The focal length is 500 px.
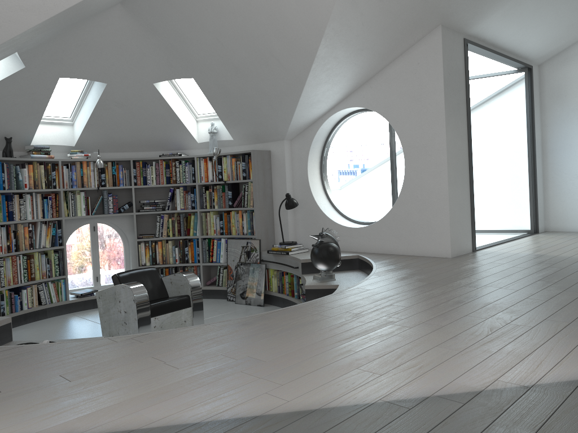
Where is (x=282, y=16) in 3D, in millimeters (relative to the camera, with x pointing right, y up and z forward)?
(-60, 1715, 4622)

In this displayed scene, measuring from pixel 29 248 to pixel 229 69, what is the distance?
3.38 meters

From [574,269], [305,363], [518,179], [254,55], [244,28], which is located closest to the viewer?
[305,363]

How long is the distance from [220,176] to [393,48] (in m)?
2.95

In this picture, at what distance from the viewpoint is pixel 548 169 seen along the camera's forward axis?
24.2ft

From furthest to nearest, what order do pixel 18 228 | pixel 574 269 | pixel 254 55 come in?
1. pixel 18 228
2. pixel 254 55
3. pixel 574 269

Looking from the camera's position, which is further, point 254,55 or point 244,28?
point 254,55

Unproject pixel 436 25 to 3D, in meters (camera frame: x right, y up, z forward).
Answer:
(1.53, 1.84, 5.20)

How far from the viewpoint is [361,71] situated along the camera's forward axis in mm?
5620

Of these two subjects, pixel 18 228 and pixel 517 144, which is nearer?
pixel 18 228

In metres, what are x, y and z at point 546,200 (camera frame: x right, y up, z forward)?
(3.82, 0.01, 7.41)

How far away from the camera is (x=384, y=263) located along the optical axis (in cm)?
517

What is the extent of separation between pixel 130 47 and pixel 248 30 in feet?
5.42

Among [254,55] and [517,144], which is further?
[517,144]

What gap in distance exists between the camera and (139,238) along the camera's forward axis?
7.14m

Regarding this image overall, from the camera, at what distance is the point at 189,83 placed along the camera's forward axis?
20604 millimetres

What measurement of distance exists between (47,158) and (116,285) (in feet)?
8.28

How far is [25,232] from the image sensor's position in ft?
20.5

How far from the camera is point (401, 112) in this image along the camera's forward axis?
5.61 meters

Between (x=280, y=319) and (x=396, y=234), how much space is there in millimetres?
2946

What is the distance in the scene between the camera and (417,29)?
16.9 feet

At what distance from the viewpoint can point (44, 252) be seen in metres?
6.66

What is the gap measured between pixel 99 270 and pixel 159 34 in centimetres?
361
